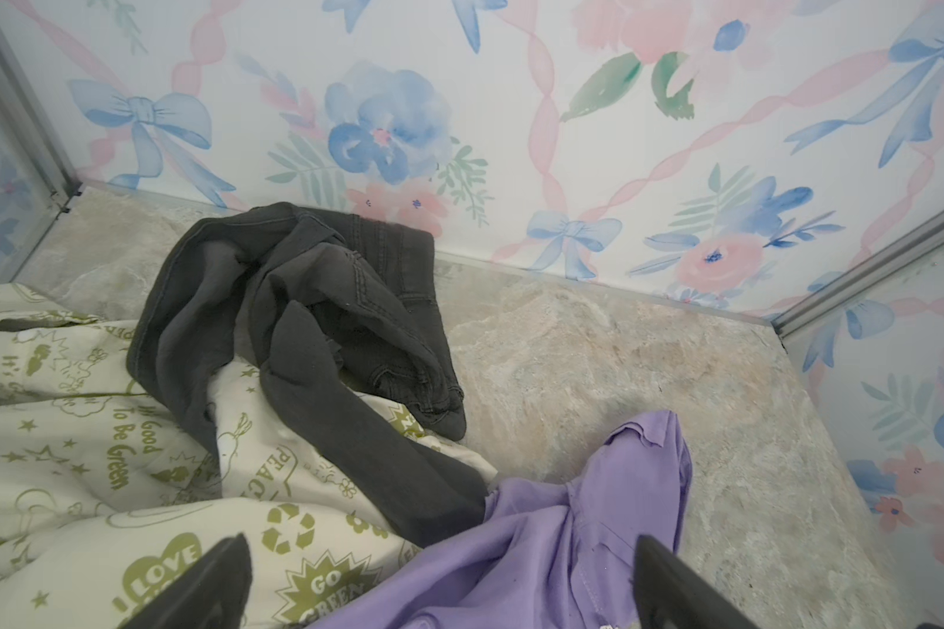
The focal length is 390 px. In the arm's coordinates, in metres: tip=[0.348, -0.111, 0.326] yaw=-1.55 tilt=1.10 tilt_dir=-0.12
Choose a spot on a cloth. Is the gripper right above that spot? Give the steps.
Cloth: pixel (519, 592)
Where the gripper would land: (353, 602)
Gap right in the image ≈ 0.100 m
Gap up in the image ≈ 0.004 m
Image right, in the arm's axes = (cos(yaw), sin(yaw)) = (cos(-1.55), sin(-1.55)) = (0.021, -1.000)
Image up, in the arm's axes = (-sin(yaw), cos(yaw)) = (1.000, 0.021)
Move = gap right × image right + gap up × image up = 0.100 × (0.021, -1.000) + 0.004 × (1.000, 0.021) = (0.006, -0.100) m
Goal = tip + move = (0.348, -0.111) + (0.006, -0.100) = (0.354, -0.211) m
Distance to move = √(0.006² + (-0.100)²) = 0.100 m
Lined up (within 0.02 m)? 0.100 ≥ 0.02, so no
